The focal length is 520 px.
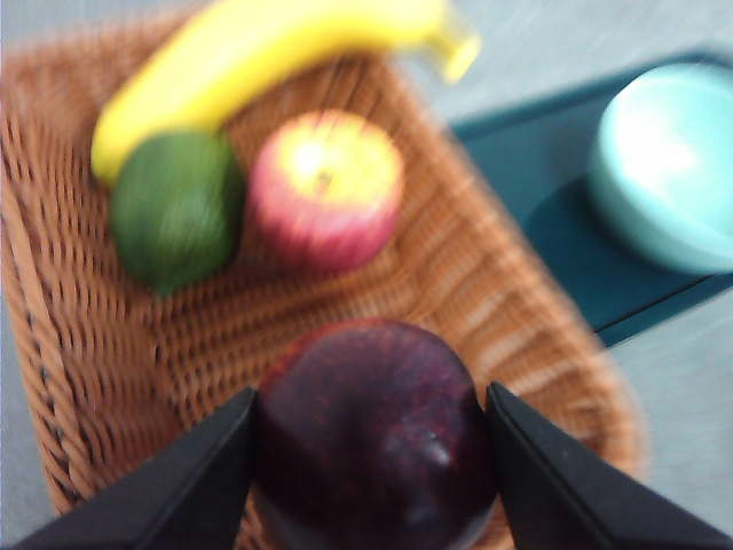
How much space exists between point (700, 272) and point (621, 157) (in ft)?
0.299

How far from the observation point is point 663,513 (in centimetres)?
7.2

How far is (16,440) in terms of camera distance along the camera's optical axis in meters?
0.231

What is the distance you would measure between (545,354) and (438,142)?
0.366 ft

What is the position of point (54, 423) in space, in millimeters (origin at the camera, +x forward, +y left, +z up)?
(179, 110, -51)

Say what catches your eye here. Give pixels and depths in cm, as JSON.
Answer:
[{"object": "red-and-yellow apple", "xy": [326, 189], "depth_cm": 21.8}, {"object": "yellow banana", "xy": [252, 56], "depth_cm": 25.1}, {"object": "dark maroon plum", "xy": [373, 441], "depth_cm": 9.8}, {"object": "basket", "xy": [491, 299], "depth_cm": 23.3}, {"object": "green fruit", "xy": [175, 206], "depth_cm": 22.2}]

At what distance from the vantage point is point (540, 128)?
1.126ft

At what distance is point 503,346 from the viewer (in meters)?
0.232

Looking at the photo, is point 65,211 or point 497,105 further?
point 497,105

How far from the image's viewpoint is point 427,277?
26.3cm

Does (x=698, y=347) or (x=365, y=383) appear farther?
(x=698, y=347)

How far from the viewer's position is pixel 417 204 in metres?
0.262

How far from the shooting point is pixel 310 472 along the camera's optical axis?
98 mm

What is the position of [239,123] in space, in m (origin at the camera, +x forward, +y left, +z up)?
(0.295, 0.076, 0.086)

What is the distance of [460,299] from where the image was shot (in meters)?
0.247

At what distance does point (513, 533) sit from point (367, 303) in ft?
0.558

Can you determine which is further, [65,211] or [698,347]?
[698,347]

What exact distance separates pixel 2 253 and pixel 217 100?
0.375 feet
